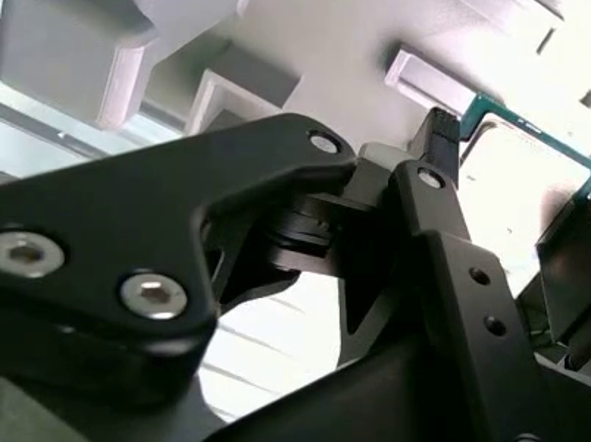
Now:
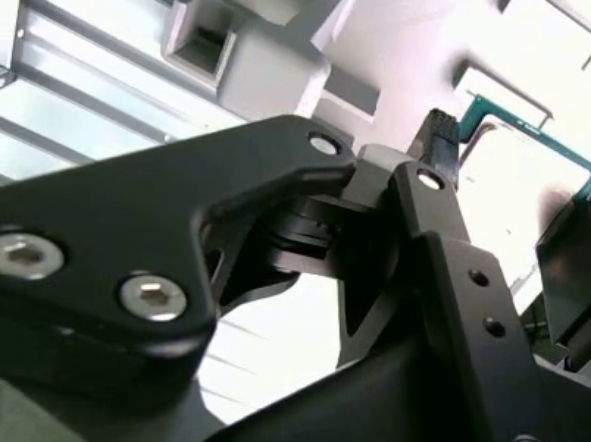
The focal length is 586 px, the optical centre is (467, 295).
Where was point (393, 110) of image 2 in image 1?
[318, 102]
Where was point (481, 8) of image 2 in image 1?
out of view
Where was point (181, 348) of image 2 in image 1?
on the gripper
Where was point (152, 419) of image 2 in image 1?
on the gripper
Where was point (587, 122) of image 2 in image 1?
[549, 117]
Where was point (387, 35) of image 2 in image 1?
[304, 12]
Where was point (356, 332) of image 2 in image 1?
on the gripper
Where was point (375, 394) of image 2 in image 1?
on the gripper
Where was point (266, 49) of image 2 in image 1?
[51, 3]
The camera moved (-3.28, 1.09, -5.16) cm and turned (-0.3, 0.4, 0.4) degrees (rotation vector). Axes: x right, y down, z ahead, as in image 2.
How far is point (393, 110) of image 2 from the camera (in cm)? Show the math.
In image 1: (318, 102)
Lens distortion: small
With the camera's turn undone = (318, 102) rotated by (0.3, -0.4, -0.4) degrees = (312, 99)
Parallax in x = 312 − 393 = -81 px
Pixels from centre = 312 − 467 = -155 px
Depth = (focal length × move right − pixels from centre × move ahead) ÷ parallax = (586 × (-3.28) − (-155) × (-5.16)) ÷ (-81) = (-1922.08 − 799.8) ÷ (-81) = -2721.88 ÷ (-81) = 33.6 cm
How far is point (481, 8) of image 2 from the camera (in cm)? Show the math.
In image 1: out of view, so can't triangulate
Estimated depth ≈ 30.3 cm
